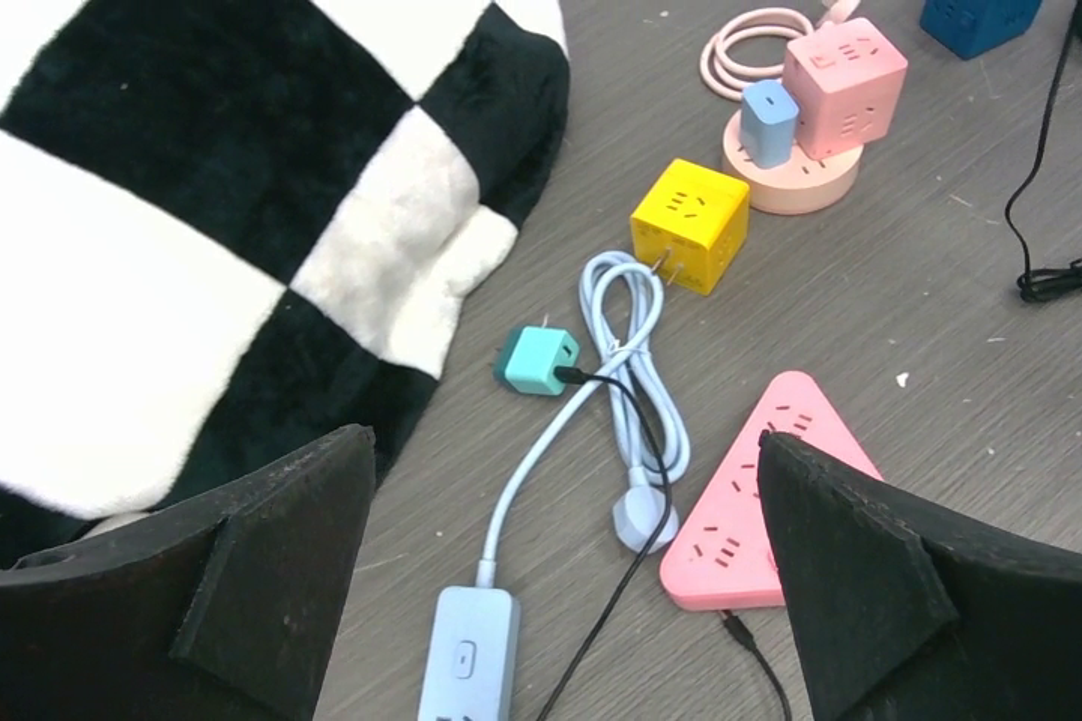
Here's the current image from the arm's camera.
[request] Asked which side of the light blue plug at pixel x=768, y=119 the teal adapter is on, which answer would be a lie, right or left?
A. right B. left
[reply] A
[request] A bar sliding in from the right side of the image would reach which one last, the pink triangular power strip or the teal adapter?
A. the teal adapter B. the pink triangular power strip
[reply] A
